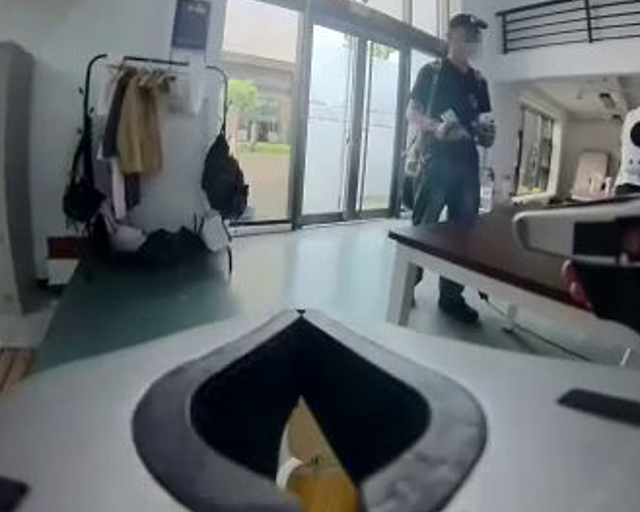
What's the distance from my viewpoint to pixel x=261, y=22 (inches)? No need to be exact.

Approximately 86in.

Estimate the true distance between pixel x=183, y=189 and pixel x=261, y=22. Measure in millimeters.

Approximately 1821mm.

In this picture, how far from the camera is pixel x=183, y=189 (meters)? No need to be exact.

Approximately 2.20m.

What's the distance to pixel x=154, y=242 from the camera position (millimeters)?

Approximately 1927mm.

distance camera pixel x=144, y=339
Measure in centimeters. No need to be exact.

Approximately 134cm.

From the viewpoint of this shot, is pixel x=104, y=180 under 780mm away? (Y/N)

N.

